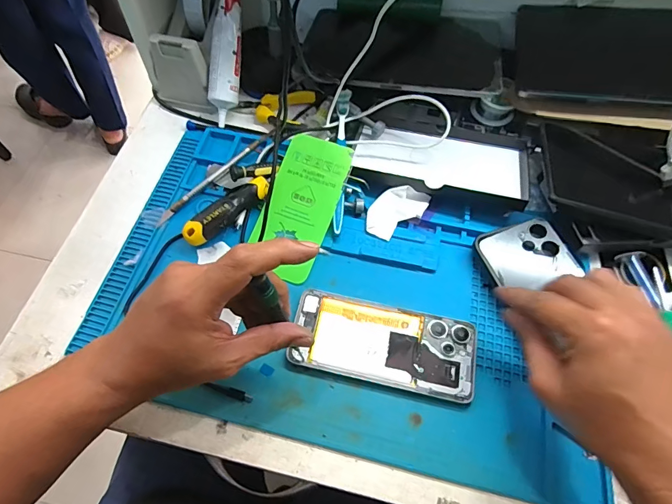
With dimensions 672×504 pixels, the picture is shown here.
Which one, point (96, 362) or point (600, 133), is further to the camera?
point (600, 133)

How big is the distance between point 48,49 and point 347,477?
144.2 centimetres

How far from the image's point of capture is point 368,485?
0.316 meters

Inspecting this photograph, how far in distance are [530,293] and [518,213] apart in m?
0.153

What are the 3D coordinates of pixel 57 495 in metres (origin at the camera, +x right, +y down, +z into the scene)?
(-0.692, 0.606, 0.917)

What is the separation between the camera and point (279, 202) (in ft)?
1.393

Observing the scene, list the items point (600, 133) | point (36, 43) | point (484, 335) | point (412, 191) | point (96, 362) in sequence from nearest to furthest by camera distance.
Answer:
point (96, 362) < point (484, 335) < point (412, 191) < point (600, 133) < point (36, 43)

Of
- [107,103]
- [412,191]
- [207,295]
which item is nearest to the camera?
[207,295]

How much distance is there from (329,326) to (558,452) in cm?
21.6

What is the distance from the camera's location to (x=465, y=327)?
0.376 meters

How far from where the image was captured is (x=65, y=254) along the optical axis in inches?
15.99

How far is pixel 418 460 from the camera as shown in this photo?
328 mm

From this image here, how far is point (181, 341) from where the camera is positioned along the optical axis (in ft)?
0.797

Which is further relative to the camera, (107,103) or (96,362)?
(107,103)

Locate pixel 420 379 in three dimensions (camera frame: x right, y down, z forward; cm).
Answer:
(7.4, 11.4, 35.1)

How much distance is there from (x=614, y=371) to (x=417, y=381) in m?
0.150

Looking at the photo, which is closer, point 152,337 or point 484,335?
point 152,337

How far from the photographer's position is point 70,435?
0.845 ft

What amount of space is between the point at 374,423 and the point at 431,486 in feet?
0.211

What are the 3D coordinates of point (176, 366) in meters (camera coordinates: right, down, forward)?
(-0.104, 0.075, 0.249)

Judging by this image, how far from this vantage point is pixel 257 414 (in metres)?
0.334

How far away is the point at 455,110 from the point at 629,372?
37.7 centimetres

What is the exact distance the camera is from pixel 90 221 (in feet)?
1.402
